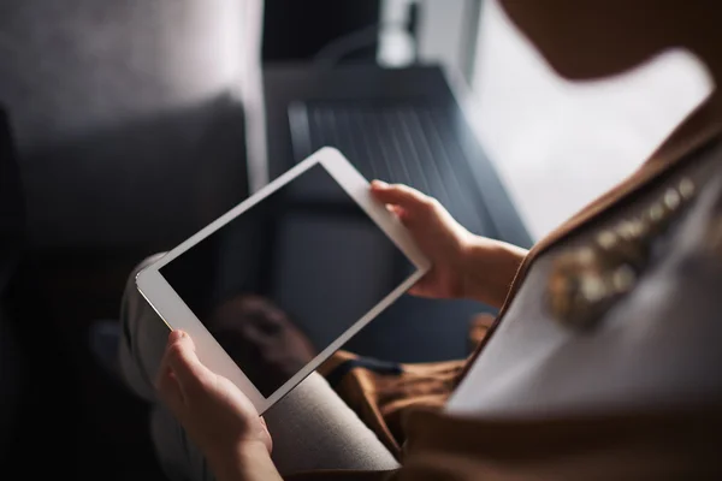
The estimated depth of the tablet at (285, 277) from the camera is 894 mm.
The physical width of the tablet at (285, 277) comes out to 197 mm.
